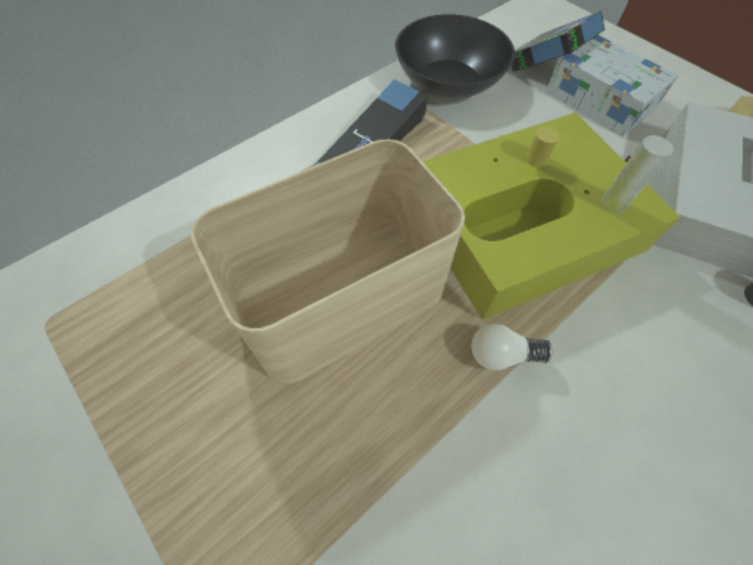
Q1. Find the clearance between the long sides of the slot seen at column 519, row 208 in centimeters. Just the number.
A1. 4.0

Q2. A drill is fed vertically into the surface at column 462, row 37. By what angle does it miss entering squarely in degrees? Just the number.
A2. 55

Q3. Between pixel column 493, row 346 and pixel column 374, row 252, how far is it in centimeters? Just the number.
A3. 12.6

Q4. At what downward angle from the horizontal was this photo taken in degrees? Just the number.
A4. 60

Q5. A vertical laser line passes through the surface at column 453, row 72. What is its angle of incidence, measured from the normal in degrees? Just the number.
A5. 0

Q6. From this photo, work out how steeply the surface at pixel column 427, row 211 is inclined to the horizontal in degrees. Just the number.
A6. 90

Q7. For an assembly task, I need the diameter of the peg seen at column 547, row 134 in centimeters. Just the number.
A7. 1.8

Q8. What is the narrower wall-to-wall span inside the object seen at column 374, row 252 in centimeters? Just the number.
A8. 8.7

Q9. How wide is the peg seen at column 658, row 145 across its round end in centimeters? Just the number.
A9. 1.9

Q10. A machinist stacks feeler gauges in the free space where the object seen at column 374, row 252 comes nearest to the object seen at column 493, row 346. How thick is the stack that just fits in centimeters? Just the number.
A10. 3.9

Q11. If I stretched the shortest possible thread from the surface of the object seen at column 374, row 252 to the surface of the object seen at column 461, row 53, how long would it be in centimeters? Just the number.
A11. 15.0

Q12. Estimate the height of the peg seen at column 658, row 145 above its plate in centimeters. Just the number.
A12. 5.8

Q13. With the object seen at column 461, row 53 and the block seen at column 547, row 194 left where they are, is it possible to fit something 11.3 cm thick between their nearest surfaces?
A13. No

